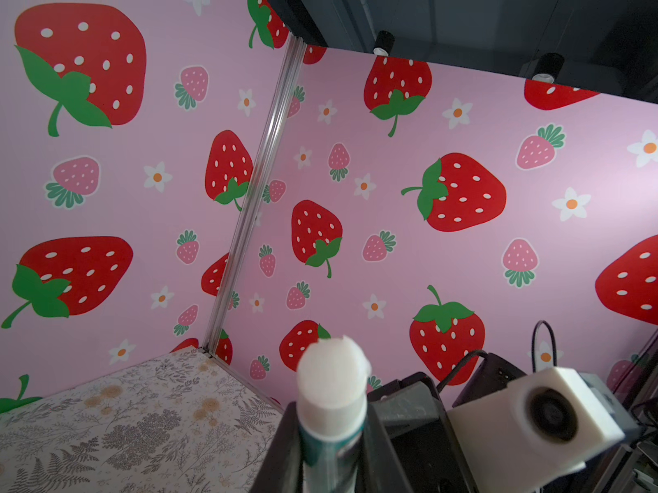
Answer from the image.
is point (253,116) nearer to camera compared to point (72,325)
no
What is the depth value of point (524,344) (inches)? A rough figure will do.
22
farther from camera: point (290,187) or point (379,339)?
point (290,187)
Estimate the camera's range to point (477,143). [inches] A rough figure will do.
24
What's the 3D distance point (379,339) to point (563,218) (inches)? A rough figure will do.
19
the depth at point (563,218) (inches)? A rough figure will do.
21
